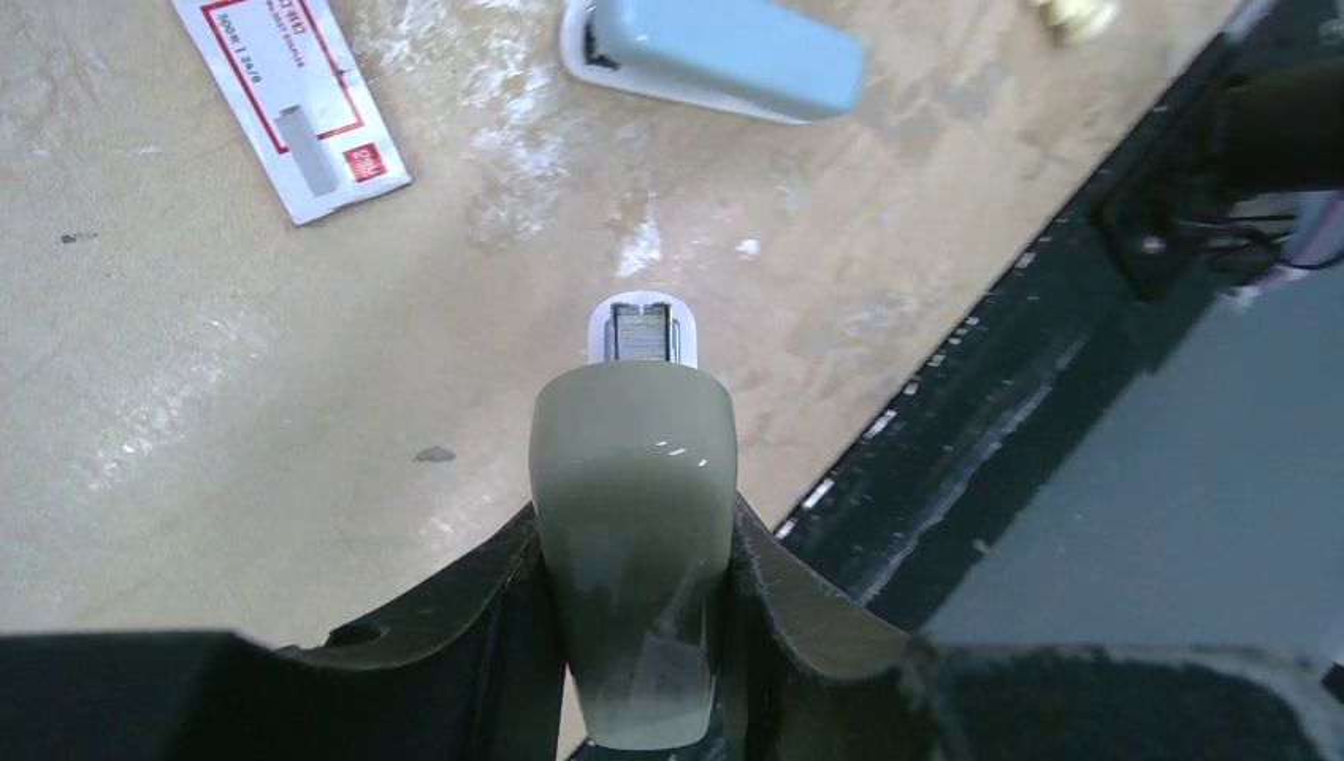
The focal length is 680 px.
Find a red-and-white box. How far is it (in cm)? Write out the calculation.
Position in the image: (273, 46)
Opposite edges: (238, 118), (353, 61)
Span in pixels = √((353 - 238)² + (118 - 61)²) = 128 px
Physical span ≈ 3.8 cm
Depth = focal length · physical span / span in pixels = 680 · 3.8 / 128 = 20.2 cm
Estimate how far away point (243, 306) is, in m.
0.22
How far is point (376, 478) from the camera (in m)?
0.25
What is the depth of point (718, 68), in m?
0.21
